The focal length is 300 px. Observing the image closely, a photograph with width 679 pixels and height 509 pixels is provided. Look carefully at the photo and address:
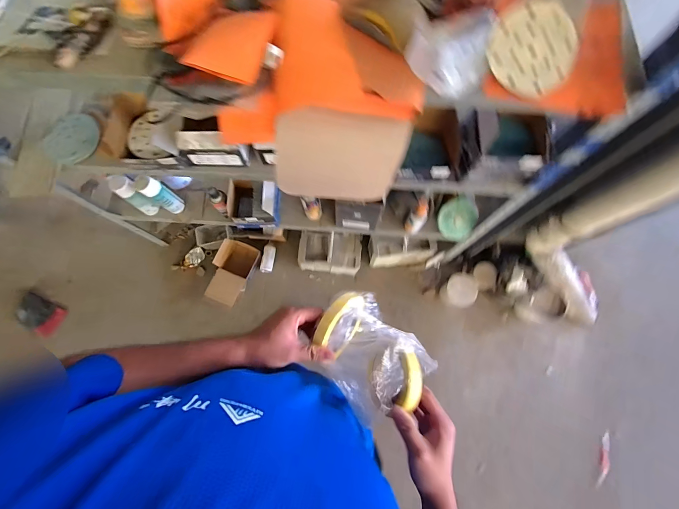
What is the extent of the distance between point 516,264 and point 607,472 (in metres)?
0.95

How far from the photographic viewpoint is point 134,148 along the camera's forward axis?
2.664 feet

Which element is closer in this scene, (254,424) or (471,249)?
(254,424)

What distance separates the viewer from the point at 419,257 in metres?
1.40

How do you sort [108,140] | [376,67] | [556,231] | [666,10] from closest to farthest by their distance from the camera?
[376,67]
[666,10]
[108,140]
[556,231]

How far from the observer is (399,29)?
0.49 meters

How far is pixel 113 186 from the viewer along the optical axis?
107.3 cm

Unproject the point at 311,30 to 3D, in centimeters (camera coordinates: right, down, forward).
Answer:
(-4.6, -36.0, 48.4)

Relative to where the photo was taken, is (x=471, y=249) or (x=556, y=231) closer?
(x=556, y=231)

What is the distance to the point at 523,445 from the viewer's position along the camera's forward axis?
4.355 ft

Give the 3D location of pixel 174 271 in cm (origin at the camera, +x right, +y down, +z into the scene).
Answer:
(-87.1, 9.0, 158.8)

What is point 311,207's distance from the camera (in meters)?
1.10

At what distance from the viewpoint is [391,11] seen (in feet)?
1.63

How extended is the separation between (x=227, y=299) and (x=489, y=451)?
139.1 centimetres

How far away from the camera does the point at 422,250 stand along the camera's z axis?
1.37 m

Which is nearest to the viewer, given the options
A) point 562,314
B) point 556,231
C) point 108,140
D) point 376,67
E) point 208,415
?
point 208,415

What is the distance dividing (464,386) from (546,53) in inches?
52.98

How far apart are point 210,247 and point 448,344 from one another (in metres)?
1.30

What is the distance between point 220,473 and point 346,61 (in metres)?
0.54

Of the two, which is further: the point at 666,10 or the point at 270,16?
the point at 666,10

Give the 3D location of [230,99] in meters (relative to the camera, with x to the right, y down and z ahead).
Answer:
(-0.177, -0.251, 0.487)

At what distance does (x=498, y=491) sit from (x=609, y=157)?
1.43 metres

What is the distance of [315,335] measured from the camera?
40.9 centimetres
